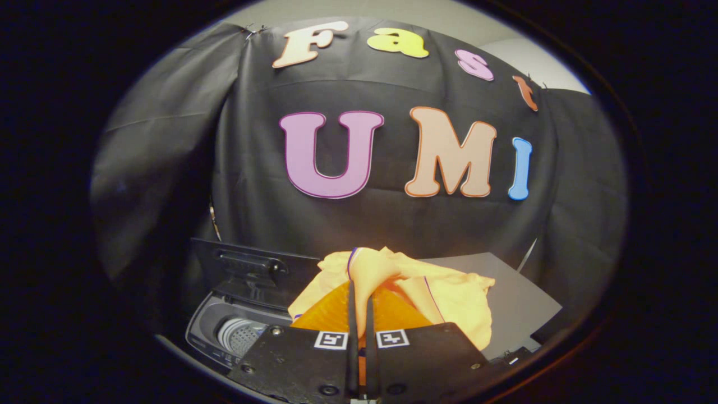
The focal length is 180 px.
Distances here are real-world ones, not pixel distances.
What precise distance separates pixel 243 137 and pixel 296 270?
19.53 inches

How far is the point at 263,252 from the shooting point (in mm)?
312

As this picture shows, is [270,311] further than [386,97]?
No

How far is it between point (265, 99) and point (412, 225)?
667 mm

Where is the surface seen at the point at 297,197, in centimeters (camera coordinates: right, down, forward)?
(-19.8, -4.1, 53.6)

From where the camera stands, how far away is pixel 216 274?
323mm

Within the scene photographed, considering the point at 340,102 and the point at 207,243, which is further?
the point at 340,102

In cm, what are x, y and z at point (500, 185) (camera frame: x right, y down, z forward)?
(48.5, -9.7, 50.7)

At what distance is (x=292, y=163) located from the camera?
1.664 feet

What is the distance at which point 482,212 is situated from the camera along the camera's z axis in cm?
53.7

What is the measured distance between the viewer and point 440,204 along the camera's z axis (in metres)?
0.524

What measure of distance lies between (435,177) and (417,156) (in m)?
0.087

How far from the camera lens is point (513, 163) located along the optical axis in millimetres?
481

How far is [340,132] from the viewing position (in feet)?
1.536

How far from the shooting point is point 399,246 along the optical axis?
57.2 centimetres

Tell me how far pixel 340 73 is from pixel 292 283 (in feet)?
2.134

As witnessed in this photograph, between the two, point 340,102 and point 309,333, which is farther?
point 340,102
